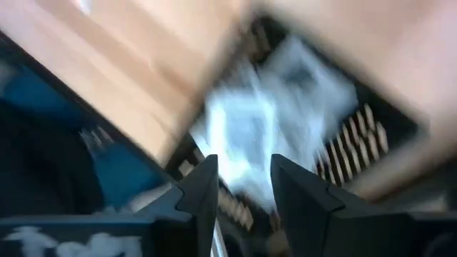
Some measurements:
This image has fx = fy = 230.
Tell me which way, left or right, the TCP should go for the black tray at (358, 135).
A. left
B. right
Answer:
B. right
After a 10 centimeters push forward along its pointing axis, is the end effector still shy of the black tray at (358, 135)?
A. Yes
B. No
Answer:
B. No
